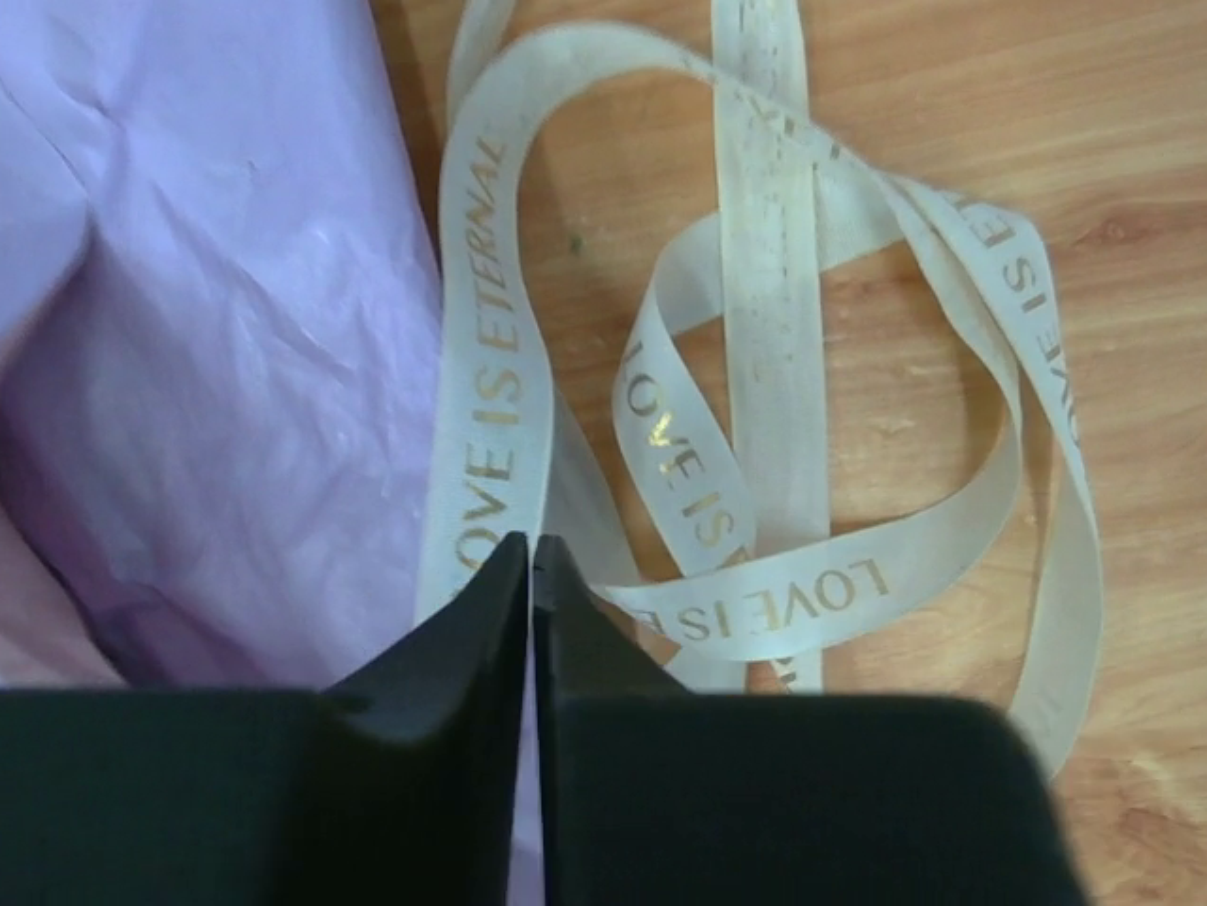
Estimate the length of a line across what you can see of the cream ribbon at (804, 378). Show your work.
Physical size ~ 13.5 cm
Endpoints: (444, 357), (1071, 395)
Size in pixels = sqrt((1071 - 444)**2 + (395 - 357)**2) = 628 px
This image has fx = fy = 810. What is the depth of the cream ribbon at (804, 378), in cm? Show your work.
Depth = focal length * physical size / size in pixels = 810 * 13.5 / 628 = 17.4 cm
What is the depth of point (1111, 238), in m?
0.179
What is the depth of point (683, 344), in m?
0.201
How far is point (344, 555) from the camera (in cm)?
18.5
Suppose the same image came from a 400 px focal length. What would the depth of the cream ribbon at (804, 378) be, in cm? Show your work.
Depth = focal length * physical size / size in pixels = 400 * 13.5 / 628 = 8.6 cm
